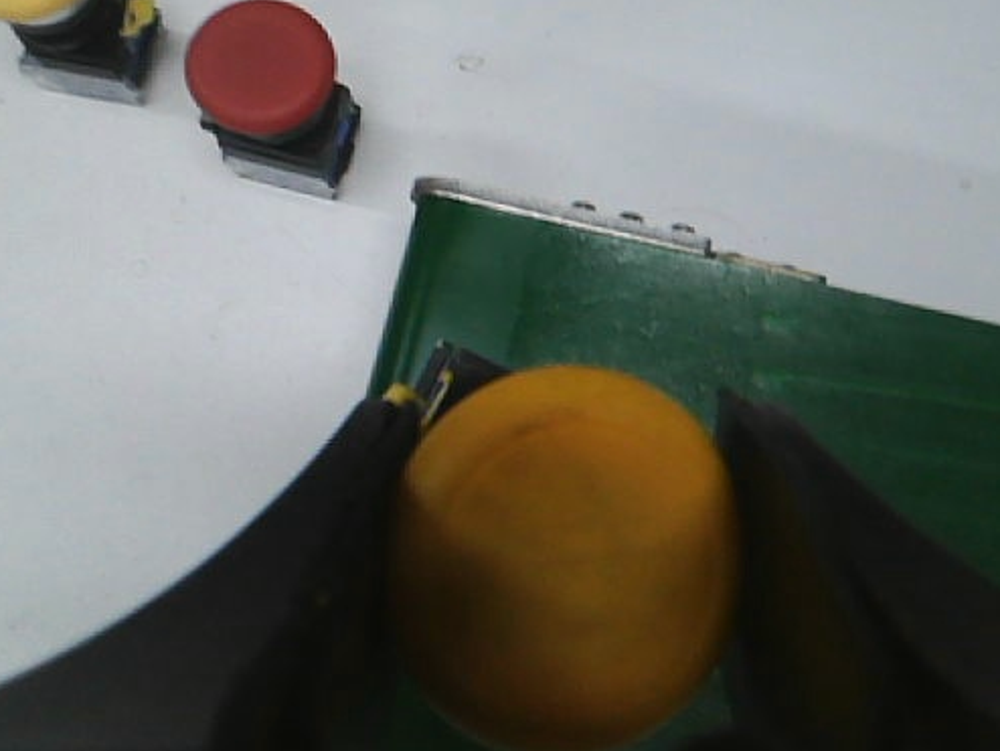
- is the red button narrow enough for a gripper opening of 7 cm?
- yes
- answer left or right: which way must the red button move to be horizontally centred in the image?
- right
